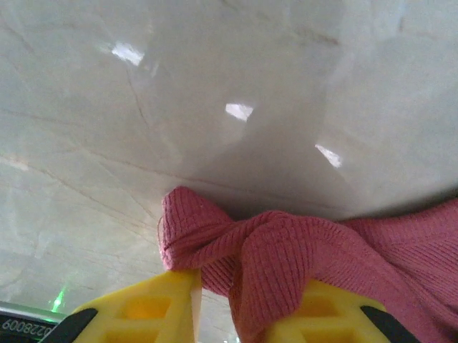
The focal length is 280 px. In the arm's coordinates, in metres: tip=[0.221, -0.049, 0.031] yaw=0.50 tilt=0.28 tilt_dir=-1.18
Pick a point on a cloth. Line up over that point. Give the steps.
Cloth: pixel (258, 261)
Spot straight below the gripper: (227, 278)
Gap right in the picture ≈ 0.008 m
Gap up in the picture ≈ 0.025 m
Picture right, in the arm's axes = (cos(yaw), sin(yaw)) = (cos(0.50), sin(0.50)) = (0.878, 0.479)
Picture up, in the arm's axes = (-sin(yaw), cos(yaw)) = (-0.479, 0.878)
Move = gap right × picture right + gap up × picture up = 0.008 × (0.878, 0.479) + 0.025 × (-0.479, 0.878) = (-0.005, 0.026) m
Target = tip + move = (0.221, -0.049) + (-0.005, 0.026) = (0.216, -0.023) m
Length of the move = √((-0.005)² + 0.026²) = 0.026 m
Lined up before the move (within 0.02 m)? 0.026 ≥ 0.02, so no
